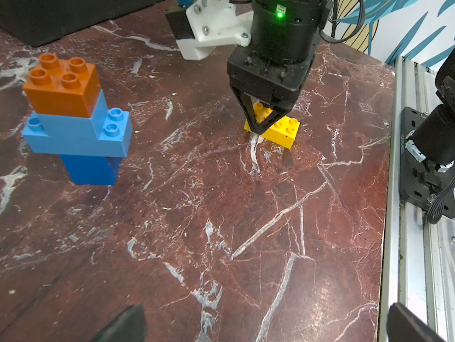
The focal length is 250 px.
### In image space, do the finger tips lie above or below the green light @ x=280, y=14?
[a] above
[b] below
[b] below

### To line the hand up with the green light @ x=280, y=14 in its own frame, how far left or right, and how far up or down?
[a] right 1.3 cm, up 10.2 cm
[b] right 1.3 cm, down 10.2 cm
[a] right 1.3 cm, up 10.2 cm

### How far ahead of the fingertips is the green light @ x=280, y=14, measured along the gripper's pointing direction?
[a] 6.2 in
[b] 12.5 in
[a] 6.2 in

